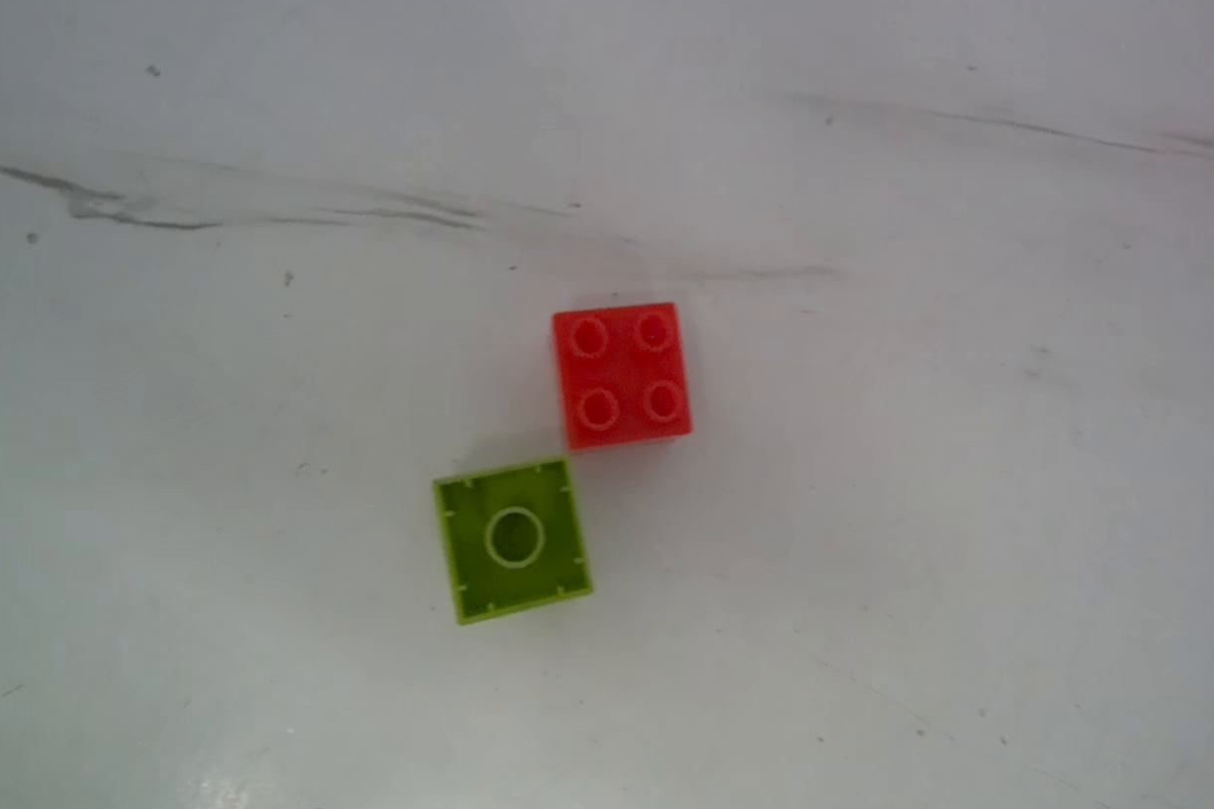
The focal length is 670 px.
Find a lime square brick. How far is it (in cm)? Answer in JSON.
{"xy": [507, 513], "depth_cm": 15.7}
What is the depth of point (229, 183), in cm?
16.3
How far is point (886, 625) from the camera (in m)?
0.193
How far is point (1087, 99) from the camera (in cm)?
21.4
